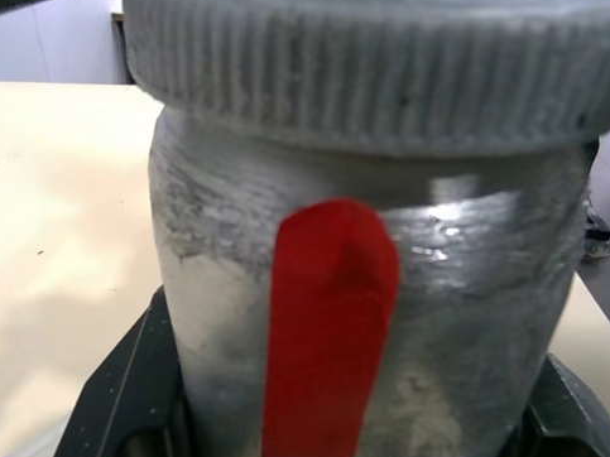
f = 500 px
Seen from the camera, the point at <27, 250> lies at a depth of 32.4 cm.
Seen from the camera, the point at <568, 241> lies at a depth of 6.0 cm.
Seen from the camera, the point at <78, 414> lies at a depth of 5.8 cm.
